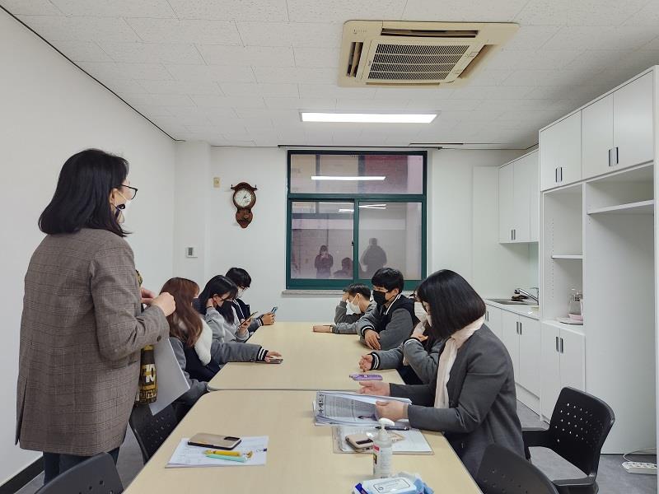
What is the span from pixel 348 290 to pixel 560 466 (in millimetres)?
2042

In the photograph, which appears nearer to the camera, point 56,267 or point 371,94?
point 56,267

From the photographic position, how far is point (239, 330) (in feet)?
12.6

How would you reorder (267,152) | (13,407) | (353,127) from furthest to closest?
(267,152)
(353,127)
(13,407)

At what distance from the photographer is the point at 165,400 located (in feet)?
5.82

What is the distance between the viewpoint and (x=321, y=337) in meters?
3.68

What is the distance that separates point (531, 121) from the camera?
4621 mm

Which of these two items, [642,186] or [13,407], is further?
[642,186]

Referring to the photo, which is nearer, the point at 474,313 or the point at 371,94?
the point at 474,313

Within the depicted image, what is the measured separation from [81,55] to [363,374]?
275 cm

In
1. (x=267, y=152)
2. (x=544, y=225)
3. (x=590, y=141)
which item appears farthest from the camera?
(x=267, y=152)

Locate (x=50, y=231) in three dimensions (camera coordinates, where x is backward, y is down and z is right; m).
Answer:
(-1.56, -0.05, -0.92)

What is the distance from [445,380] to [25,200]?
2.54 meters

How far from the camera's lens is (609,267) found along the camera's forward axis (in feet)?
11.0

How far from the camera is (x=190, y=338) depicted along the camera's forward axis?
2.52 m

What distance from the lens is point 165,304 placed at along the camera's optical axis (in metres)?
1.78

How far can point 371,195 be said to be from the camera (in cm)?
605

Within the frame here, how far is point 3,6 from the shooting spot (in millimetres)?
2527

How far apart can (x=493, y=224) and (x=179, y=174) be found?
12.7 feet

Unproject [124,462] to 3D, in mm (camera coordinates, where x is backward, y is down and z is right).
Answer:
(-3059, 1388, -1319)

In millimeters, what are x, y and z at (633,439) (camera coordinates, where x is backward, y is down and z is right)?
(-3281, 1330, 2099)

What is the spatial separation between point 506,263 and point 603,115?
2889mm

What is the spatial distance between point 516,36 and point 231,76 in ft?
6.38
